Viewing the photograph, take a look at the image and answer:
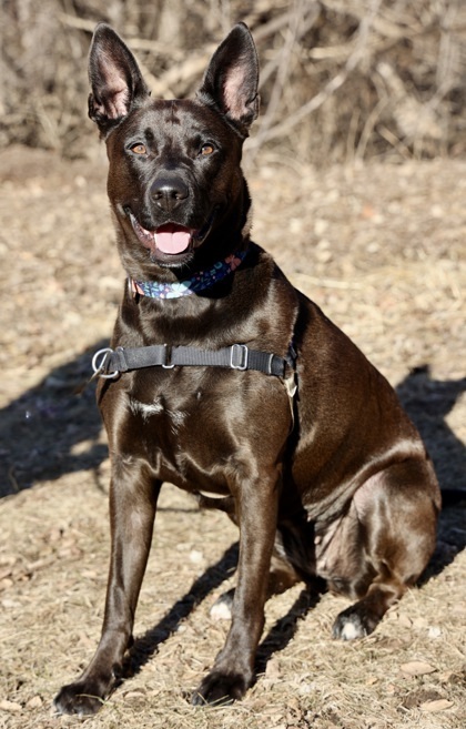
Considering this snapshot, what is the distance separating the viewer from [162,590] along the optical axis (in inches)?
169

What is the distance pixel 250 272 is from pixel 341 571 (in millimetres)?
1426

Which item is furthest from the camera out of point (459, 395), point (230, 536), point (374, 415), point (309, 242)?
point (309, 242)

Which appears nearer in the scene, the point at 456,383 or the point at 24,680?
the point at 24,680

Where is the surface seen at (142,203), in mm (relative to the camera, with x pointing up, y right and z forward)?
(565, -317, 3318)

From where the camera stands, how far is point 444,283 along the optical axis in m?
8.03

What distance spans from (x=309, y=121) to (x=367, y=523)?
9.39 meters

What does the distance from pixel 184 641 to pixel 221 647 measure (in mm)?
154

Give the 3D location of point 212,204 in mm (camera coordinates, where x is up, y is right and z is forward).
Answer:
(572, -73, 3385)

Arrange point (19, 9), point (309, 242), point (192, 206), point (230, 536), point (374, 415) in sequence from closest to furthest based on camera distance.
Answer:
point (192, 206) < point (374, 415) < point (230, 536) < point (309, 242) < point (19, 9)

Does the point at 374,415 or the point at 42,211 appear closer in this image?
the point at 374,415

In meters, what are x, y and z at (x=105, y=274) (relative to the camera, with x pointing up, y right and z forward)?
(0.86, -1.22, 9.09)

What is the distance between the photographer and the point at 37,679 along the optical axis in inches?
143

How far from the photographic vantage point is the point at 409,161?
12.0 m

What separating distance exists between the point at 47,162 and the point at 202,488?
970cm

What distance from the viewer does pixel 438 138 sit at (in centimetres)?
1287

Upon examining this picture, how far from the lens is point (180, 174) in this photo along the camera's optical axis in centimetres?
329

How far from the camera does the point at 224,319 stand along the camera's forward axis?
11.3ft

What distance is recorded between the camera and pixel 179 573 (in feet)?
14.6

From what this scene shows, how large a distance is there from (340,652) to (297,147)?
980 cm

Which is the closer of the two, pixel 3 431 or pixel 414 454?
pixel 414 454

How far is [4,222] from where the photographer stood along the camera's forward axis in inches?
410

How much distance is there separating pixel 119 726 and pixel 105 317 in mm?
5298
